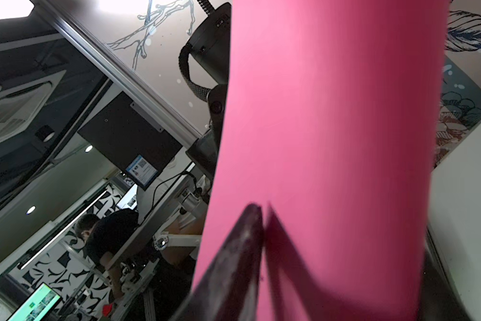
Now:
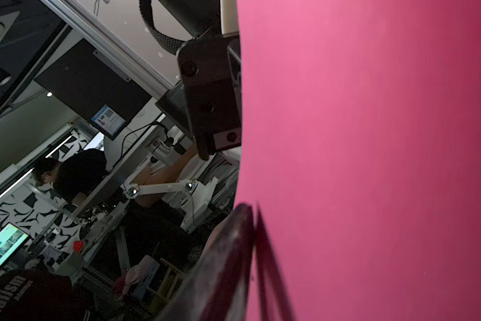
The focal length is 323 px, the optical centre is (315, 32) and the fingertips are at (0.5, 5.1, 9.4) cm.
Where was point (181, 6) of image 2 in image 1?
[212, 62]
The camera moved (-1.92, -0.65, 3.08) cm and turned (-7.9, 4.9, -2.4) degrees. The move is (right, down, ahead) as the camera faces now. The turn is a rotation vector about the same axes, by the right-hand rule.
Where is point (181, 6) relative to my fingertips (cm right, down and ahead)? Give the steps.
Match in image 1: (212, 62)
Lens distortion: small
Without the rotation = (212, 62) rotated by (7.9, -4.9, 2.4) degrees = (181, 13)
Disparity in y = 13 - 6 = 7 px, too small to triangulate
Depth by eye: about 24.5 cm
Right of the camera: about -10.2 cm
Down from the camera: about -1.8 cm
From the fingertips = (right, down, depth) - fingertips = (-10.2, -1.8, 24.5) - (0.5, 5.1, 9.4) = (-10.7, -6.9, 15.1) cm
Between the fingers? no
